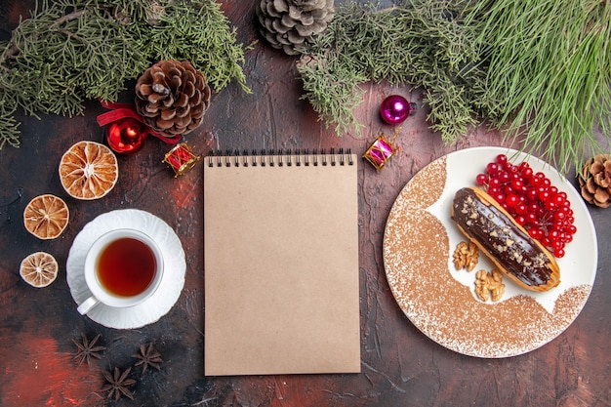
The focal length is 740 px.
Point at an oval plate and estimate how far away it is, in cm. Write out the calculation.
Position in the image: (455, 288)
Edges: (394, 204), (564, 329)
Apparent size = sqrt((564 - 394)**2 + (329 - 204)**2) = 211 px
Physical size ~ 20.8 cm
Distance from the camera = focal length * physical size / apparent size = 740 * 20.8 / 211 = 72.9 cm
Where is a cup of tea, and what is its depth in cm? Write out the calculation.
Position in the image: (122, 269)
Edges: (80, 312), (151, 238)
Apparent size = sqrt((151 - 80)**2 + (312 - 238)**2) = 103 px
Physical size ~ 9.7 cm
Distance from the camera = focal length * physical size / apparent size = 740 * 9.7 / 103 = 69.7 cm
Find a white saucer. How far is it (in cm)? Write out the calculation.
Position in the image: (167, 281)
Edges: (104, 214), (153, 321)
Apparent size = sqrt((153 - 104)**2 + (321 - 214)**2) = 118 px
Physical size ~ 11.3 cm
Distance from the camera = focal length * physical size / apparent size = 740 * 11.3 / 118 = 70.9 cm
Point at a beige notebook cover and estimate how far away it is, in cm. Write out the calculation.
Position in the image: (280, 264)
Edges: (280, 156), (280, 373)
Apparent size = 373 - 156 = 217 px
Physical size ~ 21.3 cm
Distance from the camera = focal length * physical size / apparent size = 740 * 21.3 / 217 = 72.6 cm
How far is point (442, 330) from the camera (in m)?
0.726
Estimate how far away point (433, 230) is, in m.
0.733
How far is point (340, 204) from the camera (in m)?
0.733
